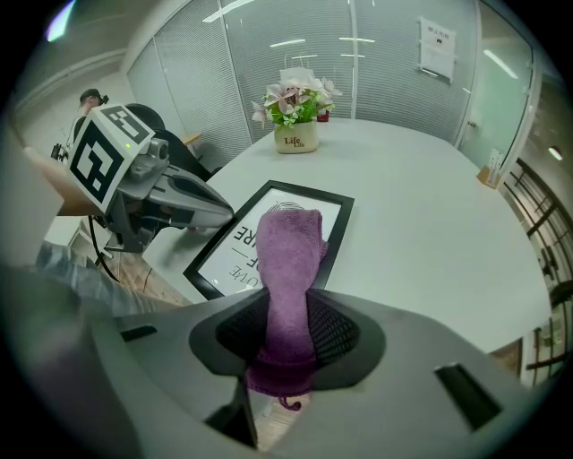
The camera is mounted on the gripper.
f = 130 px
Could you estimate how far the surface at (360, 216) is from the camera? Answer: I'd estimate 17.6 centimeters.
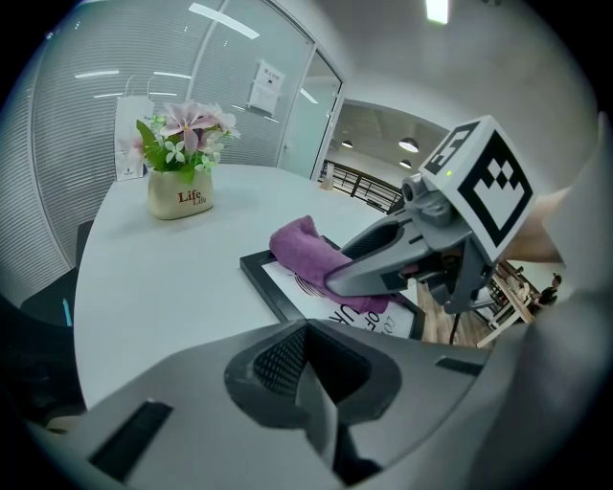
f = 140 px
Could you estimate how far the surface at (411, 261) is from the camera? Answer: I'd estimate 8.9 centimeters.
